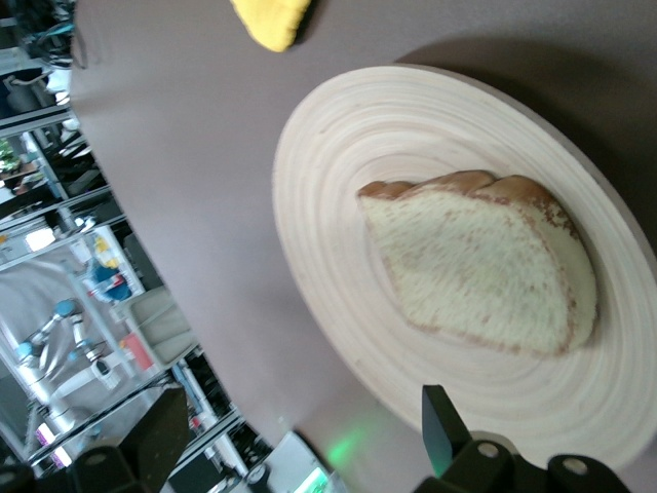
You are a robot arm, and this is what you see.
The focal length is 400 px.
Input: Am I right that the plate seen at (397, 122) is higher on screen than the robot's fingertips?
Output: Yes.
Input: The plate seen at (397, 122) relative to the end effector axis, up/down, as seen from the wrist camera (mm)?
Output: The vertical component of the plate seen at (397, 122)'s offset from the gripper axis, in the wrist image, is 124 millimeters up.
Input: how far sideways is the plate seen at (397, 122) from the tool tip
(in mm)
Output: Measured left/right from the fingertips, the plate seen at (397, 122) sits 50 millimeters right.
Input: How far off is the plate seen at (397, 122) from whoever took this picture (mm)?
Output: From the viewpoint of this photo, the plate seen at (397, 122) is 231 millimeters away.
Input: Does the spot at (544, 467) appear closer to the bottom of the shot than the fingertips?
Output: Yes.
